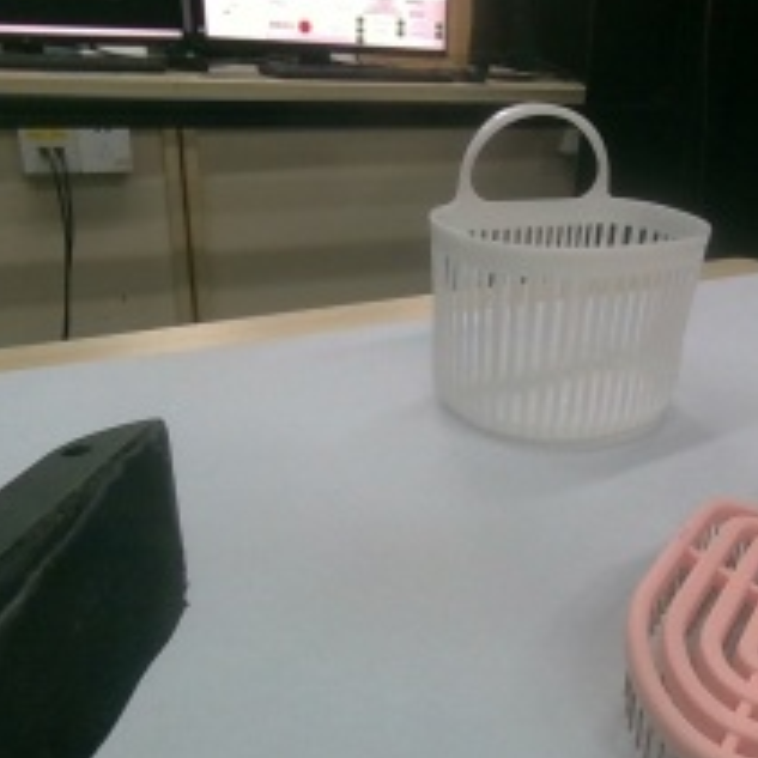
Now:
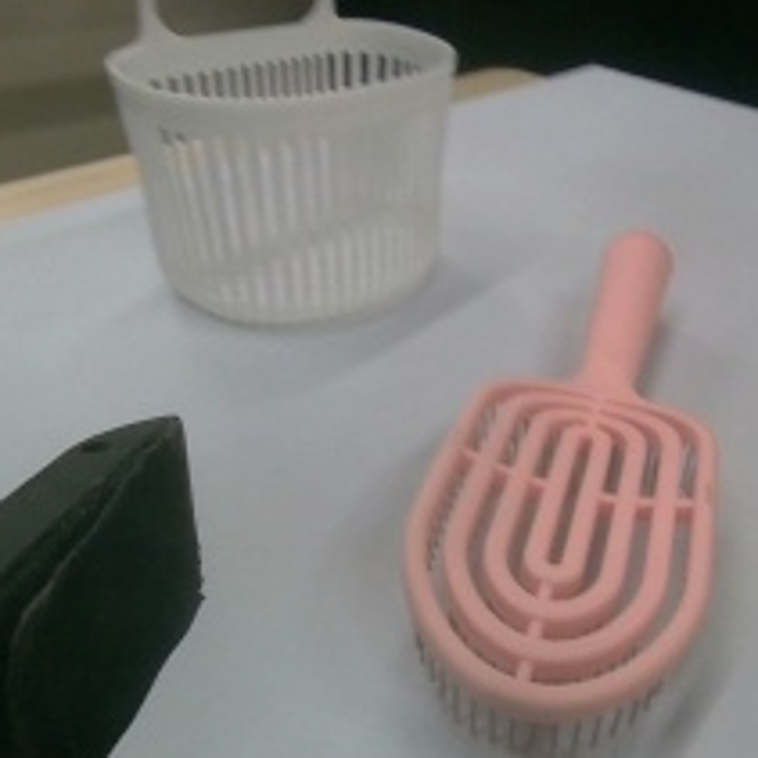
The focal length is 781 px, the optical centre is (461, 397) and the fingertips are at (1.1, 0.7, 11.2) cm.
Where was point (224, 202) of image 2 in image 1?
[500, 330]
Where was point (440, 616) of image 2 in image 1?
[655, 677]
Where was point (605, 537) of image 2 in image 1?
out of view
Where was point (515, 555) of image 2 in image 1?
[730, 643]
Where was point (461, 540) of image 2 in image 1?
[681, 623]
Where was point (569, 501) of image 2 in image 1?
out of view
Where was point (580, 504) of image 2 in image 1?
out of view
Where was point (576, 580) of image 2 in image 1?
out of view
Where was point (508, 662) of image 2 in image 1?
[715, 731]
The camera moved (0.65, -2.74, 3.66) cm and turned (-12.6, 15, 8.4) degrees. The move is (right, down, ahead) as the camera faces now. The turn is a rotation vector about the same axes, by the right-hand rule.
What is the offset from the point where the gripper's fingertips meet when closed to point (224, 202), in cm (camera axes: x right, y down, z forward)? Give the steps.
Same point in image 1: (500, 330)
Lens distortion: small
Corrected for the turn = (500, 330) rotated by (12.6, -15, -8.4) degrees = (265, 157)
Parallax in y = 157 - 202 = -45 px
Pixels from centre = 157 - 397 = -240 px
Depth = (focal length × move down - pixels from centre × move ahead) / parallax = (781 × (-2.74) - (-240) × 3.66) / (-45) = (-2139.94 - (-878.4)) / (-45) = -1261.54 / (-45) = 28.0 cm
Right of the camera = (x - centre x) × depth / focal length = (224 - 461) × 28.0 / 781 = -8.5 cm
Down from the camera = (y - centre y) × depth / focal length = (202 - 397) × 28.0 / 781 = -7.0 cm
Offset = (right, down, depth) - fingertips = (-8.5, -7.0, 28.0) - (1.1, 0.7, 11.2) = (-9.6, -7.7, 16.8) cm
Is that point where the fingertips would close? no
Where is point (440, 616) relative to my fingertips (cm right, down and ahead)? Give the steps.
Same point in image 1: (655, 677)
Lens distortion: small
Corrected for the turn = (655, 677) rotated by (12.6, -15, -8.4) degrees = (466, 474)
Parallax in y = 474 - 616 = -142 px
Pixels from centre = 474 - 397 = 77 px
Depth = (focal length × move down - pixels from centre × move ahead) / parallax = (781 × (-2.74) - 77 × 3.66) / (-142) = (-2139.94 - 281.82) / (-142) = -2421.76 / (-142) = 17.1 cm
Right of the camera = (x - centre x) × depth / focal length = (440 - 461) × 17.1 / 781 = -0.5 cm
Down from the camera = (y - centre y) × depth / focal length = (616 - 397) × 17.1 / 781 = 4.8 cm
Offset = (right, down, depth) - fingertips = (-0.5, 4.8, 17.1) - (1.1, 0.7, 11.2) = (-1.6, 4.1, 5.9) cm
Is that point where the fingertips would close? no
